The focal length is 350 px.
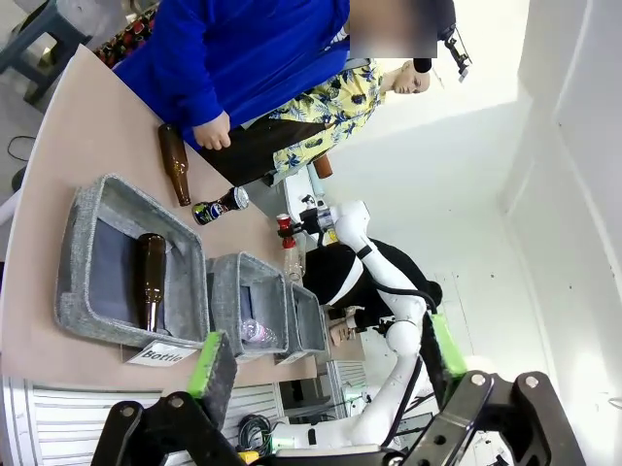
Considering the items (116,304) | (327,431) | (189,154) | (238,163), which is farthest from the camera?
(238,163)

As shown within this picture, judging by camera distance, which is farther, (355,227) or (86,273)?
(355,227)

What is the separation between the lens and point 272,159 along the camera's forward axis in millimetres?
1471

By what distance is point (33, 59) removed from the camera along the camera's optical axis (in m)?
0.986

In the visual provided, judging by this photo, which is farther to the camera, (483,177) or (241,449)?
(483,177)

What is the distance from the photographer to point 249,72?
72.3 centimetres

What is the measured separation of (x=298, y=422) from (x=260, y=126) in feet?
6.066

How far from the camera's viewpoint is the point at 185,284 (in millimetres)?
654

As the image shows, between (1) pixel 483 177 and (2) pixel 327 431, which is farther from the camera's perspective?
(1) pixel 483 177

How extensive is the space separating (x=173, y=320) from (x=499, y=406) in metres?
0.619

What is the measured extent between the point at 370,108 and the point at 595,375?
285.3 centimetres

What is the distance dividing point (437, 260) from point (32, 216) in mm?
3671

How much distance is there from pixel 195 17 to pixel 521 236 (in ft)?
11.679

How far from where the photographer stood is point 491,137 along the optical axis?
2.472m

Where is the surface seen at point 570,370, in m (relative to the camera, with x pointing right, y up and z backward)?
(2.461, -1.252, -2.519)

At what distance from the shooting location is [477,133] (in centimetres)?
242.2

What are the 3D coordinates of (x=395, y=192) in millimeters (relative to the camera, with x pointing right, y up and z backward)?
(736, 400, -3016)

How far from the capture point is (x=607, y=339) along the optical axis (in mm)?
1927

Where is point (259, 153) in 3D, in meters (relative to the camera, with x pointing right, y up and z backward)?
(-0.216, 0.351, -1.427)

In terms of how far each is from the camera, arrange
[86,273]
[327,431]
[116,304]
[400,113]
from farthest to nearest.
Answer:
[400,113] > [327,431] > [116,304] > [86,273]

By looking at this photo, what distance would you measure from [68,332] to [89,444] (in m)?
0.248

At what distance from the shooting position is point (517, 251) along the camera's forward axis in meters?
3.314

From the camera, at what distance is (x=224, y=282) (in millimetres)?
705
